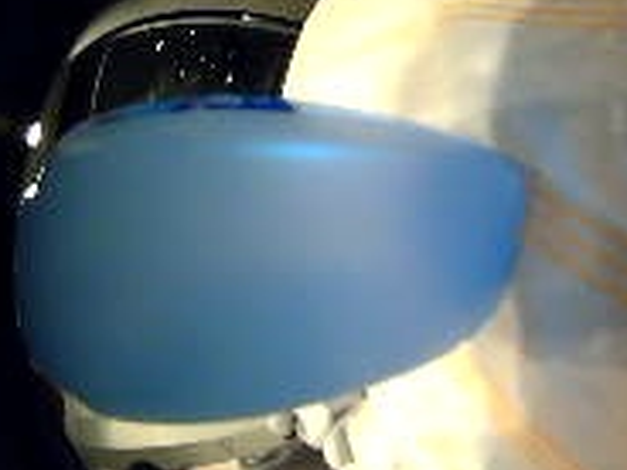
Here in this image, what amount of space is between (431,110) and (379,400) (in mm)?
180

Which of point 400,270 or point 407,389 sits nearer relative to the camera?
point 400,270

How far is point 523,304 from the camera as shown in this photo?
0.218 ft

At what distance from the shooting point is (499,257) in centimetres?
6.1

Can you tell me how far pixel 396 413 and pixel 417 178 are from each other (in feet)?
0.523

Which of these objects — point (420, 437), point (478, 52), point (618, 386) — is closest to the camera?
point (618, 386)

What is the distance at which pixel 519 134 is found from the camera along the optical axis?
0.223ft

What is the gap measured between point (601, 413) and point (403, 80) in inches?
7.03

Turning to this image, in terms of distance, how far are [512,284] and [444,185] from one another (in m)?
0.050

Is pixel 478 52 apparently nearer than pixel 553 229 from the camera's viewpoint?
No

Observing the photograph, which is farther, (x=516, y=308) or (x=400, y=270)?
(x=516, y=308)

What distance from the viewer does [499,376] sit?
74mm

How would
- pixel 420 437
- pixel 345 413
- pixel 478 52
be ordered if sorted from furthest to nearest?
pixel 345 413
pixel 420 437
pixel 478 52

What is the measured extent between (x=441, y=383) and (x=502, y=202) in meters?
0.092

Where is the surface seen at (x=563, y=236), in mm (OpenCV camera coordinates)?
(66, 0, 53)

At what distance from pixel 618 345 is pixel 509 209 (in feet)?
0.163

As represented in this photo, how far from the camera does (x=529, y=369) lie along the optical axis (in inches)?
2.45

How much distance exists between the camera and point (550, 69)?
55 mm

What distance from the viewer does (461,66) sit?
3.72 inches

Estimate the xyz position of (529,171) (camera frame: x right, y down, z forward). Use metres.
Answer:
(0.063, -0.021, 0.065)

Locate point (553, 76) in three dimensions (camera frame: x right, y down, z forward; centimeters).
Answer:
(6.6, -5.3, 5.4)

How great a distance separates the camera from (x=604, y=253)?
4.1cm

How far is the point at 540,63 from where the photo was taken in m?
0.058
